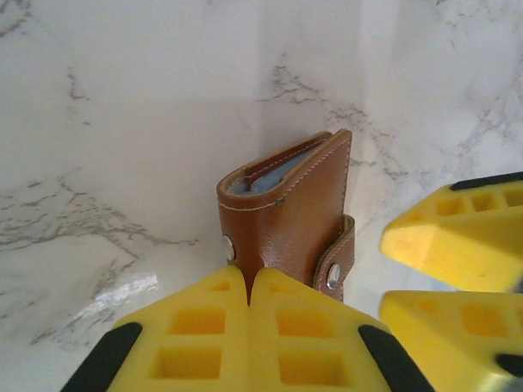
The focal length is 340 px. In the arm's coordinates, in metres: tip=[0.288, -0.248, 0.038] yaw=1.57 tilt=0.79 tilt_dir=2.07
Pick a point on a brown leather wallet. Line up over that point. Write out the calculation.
Brown leather wallet: at (284, 223)
Spot straight below the gripper: (197, 260)
Gap right in the picture: about 0.010 m
Gap up in the picture: about 0.018 m
Picture right, in the arm's axes = (cos(yaw), sin(yaw)) = (cos(1.57), sin(1.57)) = (0.001, 1.000)
Picture up, in the arm's axes = (-sin(yaw), cos(yaw)) = (-1.000, 0.001)
Move = gap right * picture right + gap up * picture up = 0.010 * (0.001, 1.000) + 0.018 * (-1.000, 0.001) = (-0.018, 0.010) m
New position = tip + move = (0.288, -0.248) + (-0.018, 0.010) = (0.270, -0.238) m
Length of the move = sqrt((-0.018)^2 + 0.010^2) = 0.021 m
Lined up before moving (within 0.02 m)? 0.021 >= 0.02, so no
